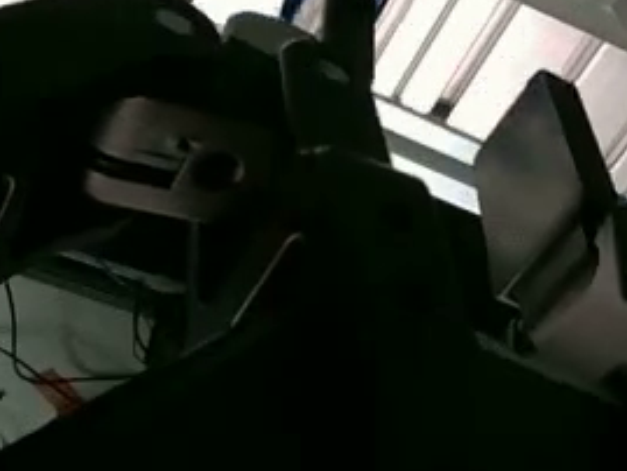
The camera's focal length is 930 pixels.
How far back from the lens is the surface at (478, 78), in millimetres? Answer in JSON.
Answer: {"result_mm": 380}
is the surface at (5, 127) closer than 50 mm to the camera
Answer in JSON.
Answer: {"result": false}
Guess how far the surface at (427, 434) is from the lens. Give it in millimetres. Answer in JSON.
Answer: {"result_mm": 72}
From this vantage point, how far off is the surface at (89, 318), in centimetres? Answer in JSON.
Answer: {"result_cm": 140.0}
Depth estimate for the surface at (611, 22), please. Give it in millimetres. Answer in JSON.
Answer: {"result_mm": 352}
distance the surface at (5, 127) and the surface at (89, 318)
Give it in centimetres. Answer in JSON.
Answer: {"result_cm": 135.0}
